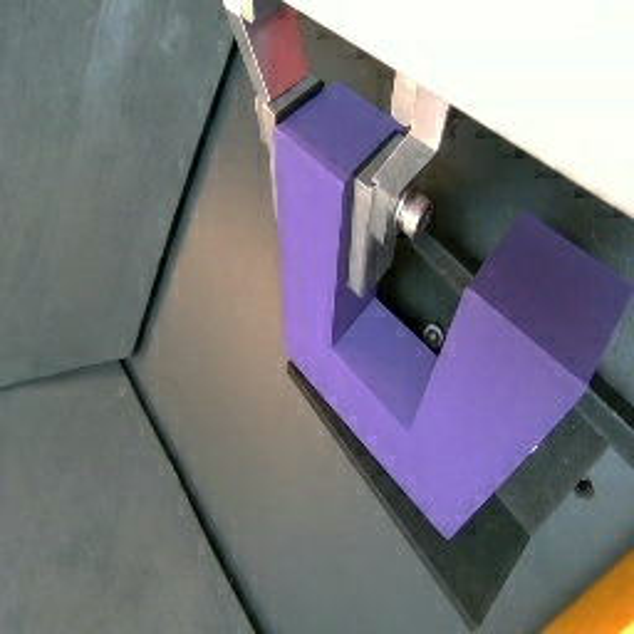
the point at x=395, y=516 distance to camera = 17.1 cm
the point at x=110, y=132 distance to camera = 27.3 cm
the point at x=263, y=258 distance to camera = 25.7 cm
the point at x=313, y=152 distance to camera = 11.6 cm
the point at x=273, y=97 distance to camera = 12.6 cm
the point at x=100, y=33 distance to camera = 25.1 cm
